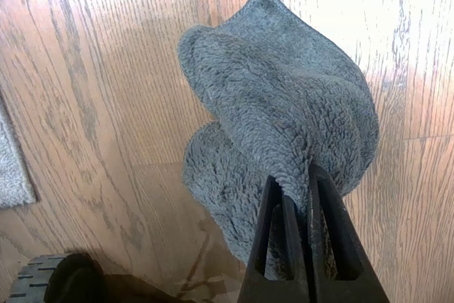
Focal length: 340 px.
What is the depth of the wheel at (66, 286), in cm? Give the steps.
Real span ≈ 12.7 cm
Opposite edges: (11, 286), (101, 286)
Apparent span = 101 - 11 = 90 px
Distance from the camera = focal length * real span / apparent span = 340 * 12.7 / 90 = 48.0 cm
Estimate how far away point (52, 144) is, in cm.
46.1
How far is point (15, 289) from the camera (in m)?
0.424
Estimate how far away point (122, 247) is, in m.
0.529
